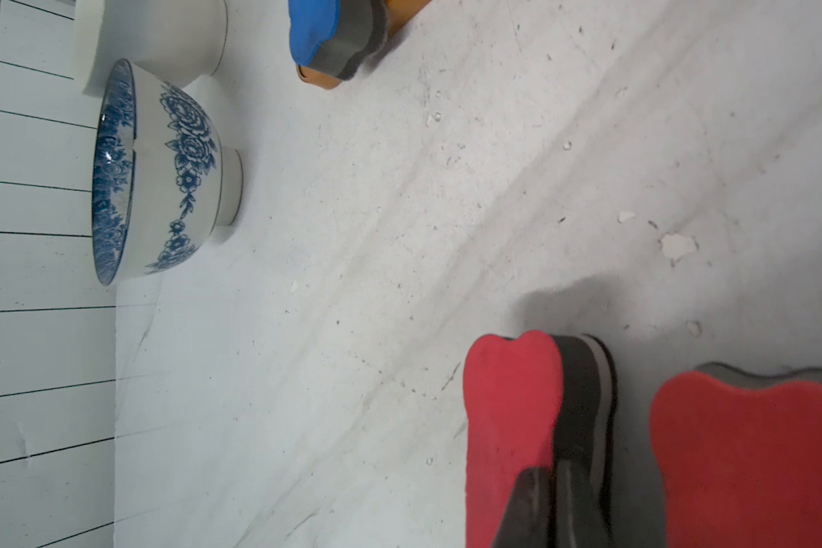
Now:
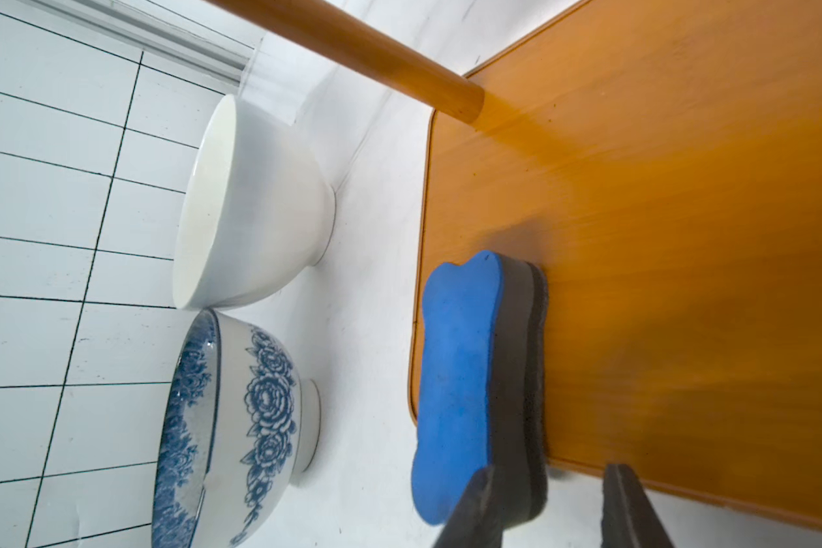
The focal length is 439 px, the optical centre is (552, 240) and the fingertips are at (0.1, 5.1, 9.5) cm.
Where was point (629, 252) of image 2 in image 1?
out of view
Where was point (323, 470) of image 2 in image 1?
[244, 218]
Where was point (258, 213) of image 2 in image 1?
out of view
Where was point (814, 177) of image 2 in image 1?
out of view
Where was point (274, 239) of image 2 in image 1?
[167, 26]
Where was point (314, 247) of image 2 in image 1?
[211, 46]
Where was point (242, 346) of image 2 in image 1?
[153, 78]
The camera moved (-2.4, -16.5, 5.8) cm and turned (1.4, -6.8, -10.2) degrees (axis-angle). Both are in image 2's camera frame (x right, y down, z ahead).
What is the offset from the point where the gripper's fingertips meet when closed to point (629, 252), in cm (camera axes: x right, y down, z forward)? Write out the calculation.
Same point in image 1: out of view, so can't triangulate
Estimated depth ≈ 12.2 cm
Right of the camera = (x - centre x) * depth / focal length = (629 - 552) * 12.2 / 439 = 2.1 cm
Down from the camera = (y - centre y) * depth / focal length = (252 - 240) * 12.2 / 439 = 0.3 cm
Offset = (right, down, depth) - fingertips = (2.1, 0.3, 12.2) - (0.1, 5.1, 9.5) = (2.0, -4.8, 2.7) cm
Is that point where the fingertips would close? no
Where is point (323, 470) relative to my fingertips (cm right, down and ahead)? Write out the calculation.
Same point in image 1: (244, 218)
Lens distortion: small
Corrected for the turn = (244, 218) rotated by (-1.4, 6.8, 10.2) degrees = (323, 184)
Disparity in y = 184 - 470 = -286 px
Pixels from centre = 184 - 240 = -56 px
Depth = (focal length * move down - pixels from centre * move ahead) / disparity = (439 * (-16.5) - (-56) * 5.8) / (-286) = (-7243.5 - (-324.8)) / (-286) = -6918.7 / (-286) = 24.2 cm
Right of the camera ≈ -12.6 cm
Down from the camera ≈ 11.9 cm
Offset = (right, down, depth) - fingertips = (-12.6, 11.9, 24.2) - (0.1, 5.1, 9.5) = (-12.7, 6.8, 14.7) cm
Is that point where the fingertips would close? no
